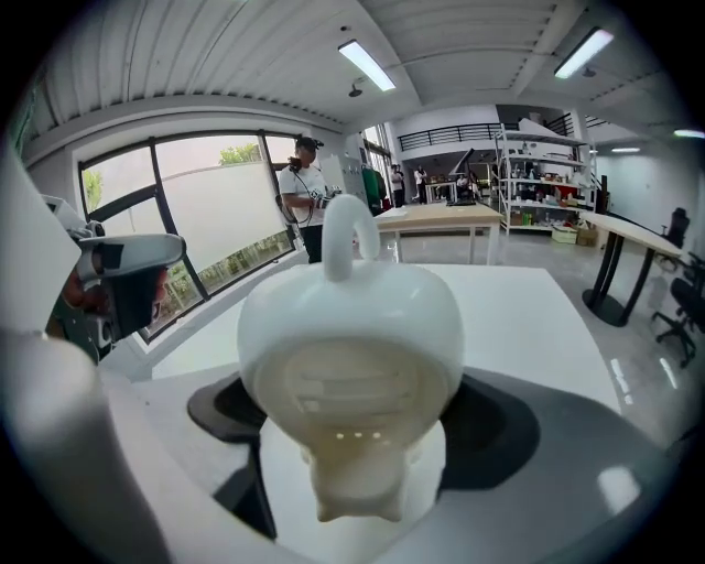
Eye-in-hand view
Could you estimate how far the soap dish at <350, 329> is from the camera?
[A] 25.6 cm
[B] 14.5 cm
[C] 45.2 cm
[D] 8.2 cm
D
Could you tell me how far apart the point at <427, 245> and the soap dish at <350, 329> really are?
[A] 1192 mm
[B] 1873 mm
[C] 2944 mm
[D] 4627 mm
C
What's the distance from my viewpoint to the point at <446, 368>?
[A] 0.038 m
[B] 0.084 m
B
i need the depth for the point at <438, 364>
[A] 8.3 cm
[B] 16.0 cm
A
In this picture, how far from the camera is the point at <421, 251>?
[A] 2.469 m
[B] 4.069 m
A
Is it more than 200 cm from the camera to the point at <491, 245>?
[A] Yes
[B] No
B
